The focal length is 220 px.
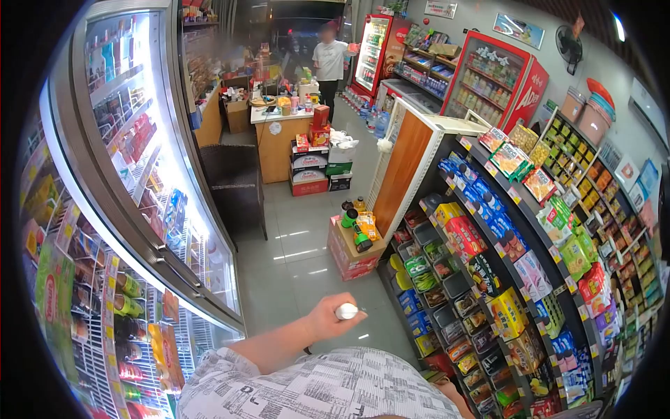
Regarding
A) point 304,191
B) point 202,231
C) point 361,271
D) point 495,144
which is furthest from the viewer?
point 304,191

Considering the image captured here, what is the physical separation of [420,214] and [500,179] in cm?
59.2

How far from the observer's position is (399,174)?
119.6 cm

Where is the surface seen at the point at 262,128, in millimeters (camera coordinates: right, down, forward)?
(-837, -791, 1836)

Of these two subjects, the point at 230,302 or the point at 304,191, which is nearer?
the point at 230,302

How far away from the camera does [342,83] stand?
476.3 centimetres

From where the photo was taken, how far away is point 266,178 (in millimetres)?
2309

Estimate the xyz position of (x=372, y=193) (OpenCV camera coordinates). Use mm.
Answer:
(166, -132, 1594)

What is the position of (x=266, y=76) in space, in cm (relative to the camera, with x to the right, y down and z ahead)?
(-122.0, -197.0, 252.2)

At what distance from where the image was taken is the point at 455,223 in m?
1.008

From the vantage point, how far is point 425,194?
1.214 metres

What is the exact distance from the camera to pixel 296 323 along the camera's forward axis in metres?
0.420

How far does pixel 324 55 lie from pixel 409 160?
243.4cm

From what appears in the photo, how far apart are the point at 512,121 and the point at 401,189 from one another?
1.724 m

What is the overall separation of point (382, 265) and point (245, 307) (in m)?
1.216

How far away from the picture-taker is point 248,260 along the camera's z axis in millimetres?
1784

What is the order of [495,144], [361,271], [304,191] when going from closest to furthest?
1. [495,144]
2. [361,271]
3. [304,191]

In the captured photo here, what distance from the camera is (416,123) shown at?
3.129ft

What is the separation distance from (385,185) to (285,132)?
121.5cm

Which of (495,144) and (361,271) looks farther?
(361,271)

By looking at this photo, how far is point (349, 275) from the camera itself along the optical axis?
171.7cm

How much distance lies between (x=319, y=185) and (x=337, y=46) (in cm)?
197.9

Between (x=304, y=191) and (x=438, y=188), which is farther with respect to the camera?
(x=304, y=191)
